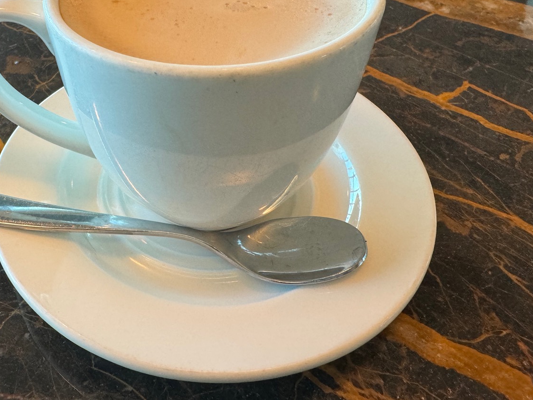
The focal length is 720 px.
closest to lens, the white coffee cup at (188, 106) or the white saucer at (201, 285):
The white coffee cup.
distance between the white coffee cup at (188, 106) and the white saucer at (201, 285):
6 centimeters.
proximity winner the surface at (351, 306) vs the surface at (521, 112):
The surface at (351, 306).
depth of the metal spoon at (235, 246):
23 centimeters.
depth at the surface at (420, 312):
22 centimeters.
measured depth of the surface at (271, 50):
22 centimeters.
